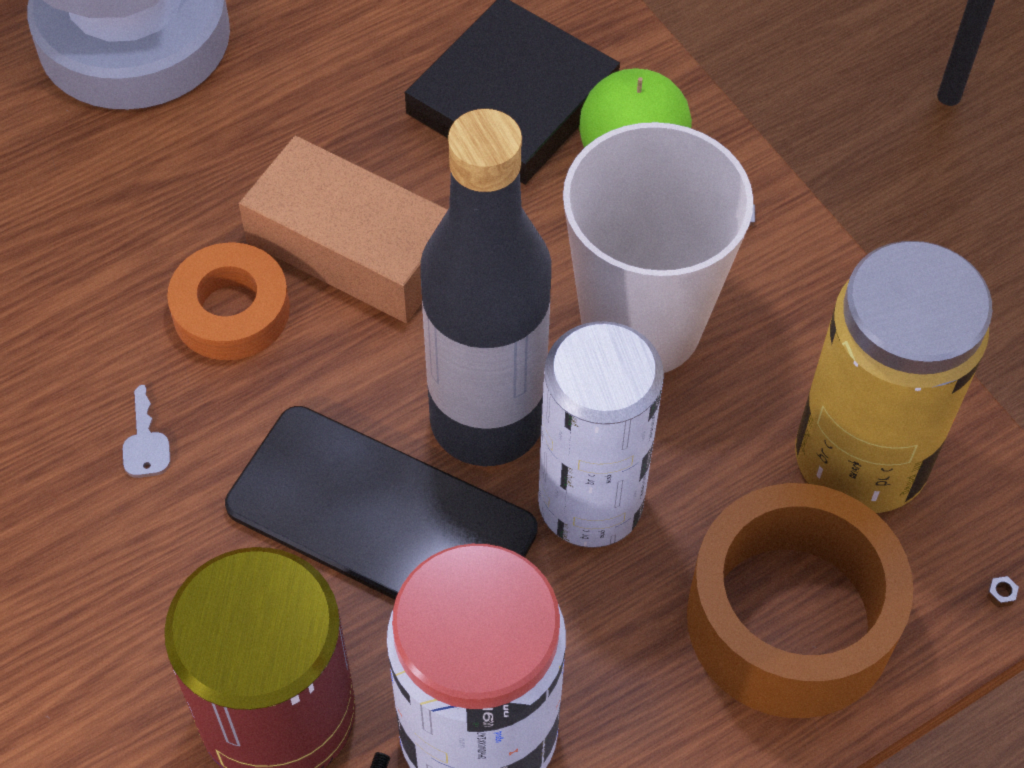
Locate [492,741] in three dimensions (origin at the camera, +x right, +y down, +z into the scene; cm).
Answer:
(-0.8, 15.0, 75.4)

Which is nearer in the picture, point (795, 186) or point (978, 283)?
point (978, 283)

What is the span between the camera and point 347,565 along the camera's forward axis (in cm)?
88.3

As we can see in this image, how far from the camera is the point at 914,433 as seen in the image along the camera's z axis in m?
0.833

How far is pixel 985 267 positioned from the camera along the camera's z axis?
6.500 feet

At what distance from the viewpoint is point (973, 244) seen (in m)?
1.997

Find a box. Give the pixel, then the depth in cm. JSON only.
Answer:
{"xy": [513, 80], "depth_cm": 102.5}

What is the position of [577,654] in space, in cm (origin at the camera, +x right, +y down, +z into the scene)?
(3.2, 13.1, 86.9)

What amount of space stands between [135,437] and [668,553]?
0.279 metres

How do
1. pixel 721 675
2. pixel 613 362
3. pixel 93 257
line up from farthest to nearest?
pixel 93 257 → pixel 721 675 → pixel 613 362

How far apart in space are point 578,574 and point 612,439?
0.116 meters

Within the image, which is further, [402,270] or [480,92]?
[480,92]

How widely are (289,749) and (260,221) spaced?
303 mm

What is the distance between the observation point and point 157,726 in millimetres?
849

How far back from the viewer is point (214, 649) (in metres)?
0.752

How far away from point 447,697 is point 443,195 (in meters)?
0.370

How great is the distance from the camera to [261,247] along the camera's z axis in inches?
38.82

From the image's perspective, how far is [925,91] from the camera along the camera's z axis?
2108mm
